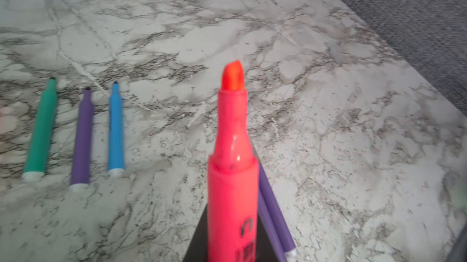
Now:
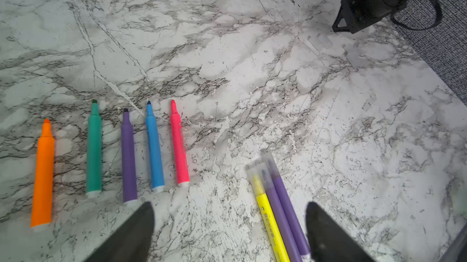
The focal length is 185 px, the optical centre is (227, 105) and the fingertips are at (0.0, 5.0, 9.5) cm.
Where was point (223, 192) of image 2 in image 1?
[194, 180]
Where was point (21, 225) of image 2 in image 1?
out of view
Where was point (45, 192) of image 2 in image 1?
out of view
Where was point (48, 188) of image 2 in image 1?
out of view
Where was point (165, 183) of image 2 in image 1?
[126, 168]
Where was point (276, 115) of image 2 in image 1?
[257, 102]
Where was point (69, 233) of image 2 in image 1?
out of view
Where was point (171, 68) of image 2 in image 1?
[146, 52]
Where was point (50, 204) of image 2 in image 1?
out of view
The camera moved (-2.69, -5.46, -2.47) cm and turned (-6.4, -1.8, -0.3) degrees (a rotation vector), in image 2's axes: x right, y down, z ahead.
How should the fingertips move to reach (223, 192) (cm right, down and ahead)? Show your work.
Same point in image 1: (194, 180)
Lens distortion: small
Corrected for the turn = (194, 180) rotated by (6.4, 1.8, 0.3) degrees = (201, 156)
Disparity in y = 156 - 192 = -36 px
Pixels from centre = 156 - 105 = 51 px
Depth = (focal length * move down - pixels from centre * move ahead) / disparity = (185 * (-5.46) - 51 * (-2.47)) / (-36) = (-1010.1 - (-125.97)) / (-36) = -884.13 / (-36) = 24.6 cm
Right of the camera ≈ -0.6 cm
Down from the camera ≈ 10.8 cm
From the fingertips = (right, down, depth) - fingertips = (-0.6, 10.8, 24.6) - (0.0, 5.0, 9.5) = (-0.6, 5.8, 15.1) cm
Between the fingers? no
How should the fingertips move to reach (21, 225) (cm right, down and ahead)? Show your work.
Same point in image 1: out of view, so can't triangulate
Depth by eye ≈ 19.9 cm
Right of the camera ≈ -22.3 cm
Down from the camera ≈ 12.1 cm
From the fingertips = (right, down, depth) - fingertips = (-22.3, 12.1, 19.9) - (0.0, 5.0, 9.5) = (-22.3, 7.1, 10.4) cm
Between the fingers? no
